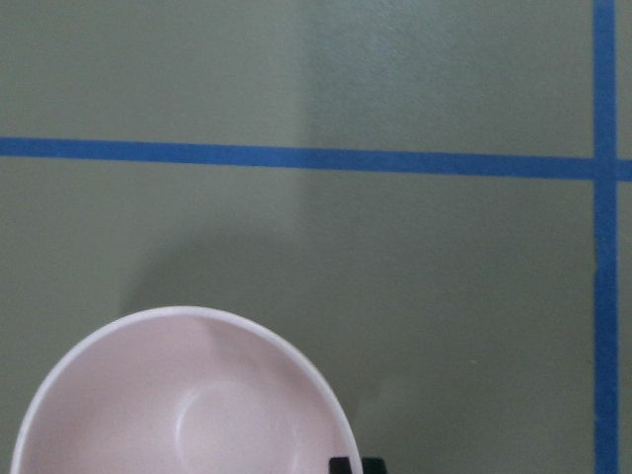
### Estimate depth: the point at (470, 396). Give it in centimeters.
20.0 cm

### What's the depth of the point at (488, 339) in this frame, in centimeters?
20.1 cm

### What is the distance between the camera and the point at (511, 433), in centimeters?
19.7 cm

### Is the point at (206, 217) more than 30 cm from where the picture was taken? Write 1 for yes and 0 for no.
0

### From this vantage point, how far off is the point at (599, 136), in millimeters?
204 mm

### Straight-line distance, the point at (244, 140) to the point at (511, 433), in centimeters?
17.9 cm

